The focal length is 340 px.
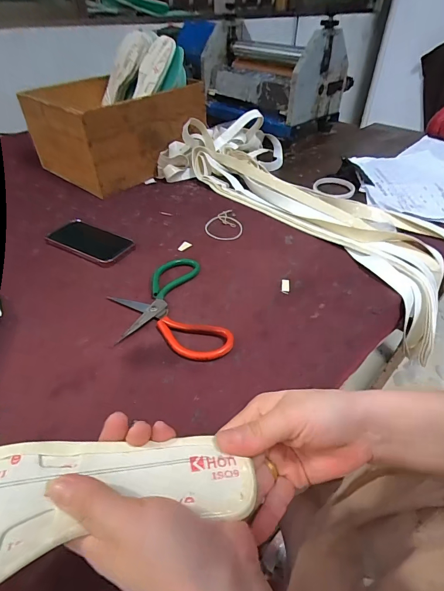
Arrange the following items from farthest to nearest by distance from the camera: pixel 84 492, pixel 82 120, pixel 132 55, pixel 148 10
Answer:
pixel 148 10 → pixel 132 55 → pixel 82 120 → pixel 84 492

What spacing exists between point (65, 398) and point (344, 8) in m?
2.388

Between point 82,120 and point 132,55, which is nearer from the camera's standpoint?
point 82,120

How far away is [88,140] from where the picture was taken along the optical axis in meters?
0.648

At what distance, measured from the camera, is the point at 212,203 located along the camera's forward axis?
0.706 m

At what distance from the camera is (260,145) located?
2.908 feet

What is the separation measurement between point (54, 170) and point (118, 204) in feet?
0.755

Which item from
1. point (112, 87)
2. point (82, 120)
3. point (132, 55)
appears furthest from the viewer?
point (112, 87)

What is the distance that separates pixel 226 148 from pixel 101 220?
36.3 cm

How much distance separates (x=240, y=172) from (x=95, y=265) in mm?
395

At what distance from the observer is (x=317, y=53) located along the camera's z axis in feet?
2.780

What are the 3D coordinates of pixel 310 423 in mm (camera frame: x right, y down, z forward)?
(62, 90, 241)

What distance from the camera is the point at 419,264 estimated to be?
56.0 cm

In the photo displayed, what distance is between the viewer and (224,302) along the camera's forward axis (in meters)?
0.489

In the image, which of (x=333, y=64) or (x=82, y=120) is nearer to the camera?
(x=82, y=120)

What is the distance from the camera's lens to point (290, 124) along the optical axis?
932mm

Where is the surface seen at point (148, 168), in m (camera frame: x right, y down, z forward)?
(-0.168, -0.291, 0.782)

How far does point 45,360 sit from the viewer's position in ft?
1.348

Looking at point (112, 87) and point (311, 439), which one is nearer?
point (311, 439)

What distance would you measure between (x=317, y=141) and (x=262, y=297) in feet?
2.413

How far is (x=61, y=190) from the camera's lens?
760 mm

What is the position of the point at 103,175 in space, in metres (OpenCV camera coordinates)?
(-0.243, -0.247, 0.703)

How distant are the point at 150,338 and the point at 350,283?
0.310 metres
